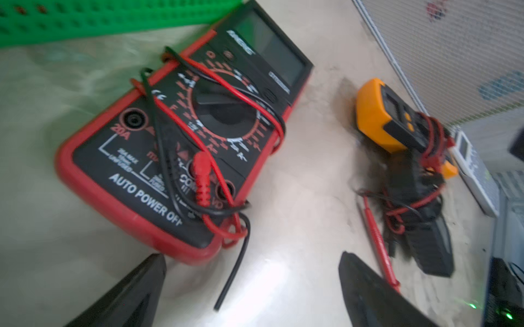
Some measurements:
Q1. For the fingers to point straight at the dark multimeter located at (390, 123), how much horizontal and vertical travel is needed? No need to be exact.
A1. 14 centimeters right and 3 centimeters up, then it's aligned.

Q2. TCP to the green basket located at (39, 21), side/vertical/depth components? No need to be exact.
A2. The move is 11 centimeters left, 11 centimeters up and 6 centimeters forward.

Q3. So how far away from us is the dark multimeter located at (390, 123) in this picture? No need to be exact.
A3. About 19 centimeters from the camera.

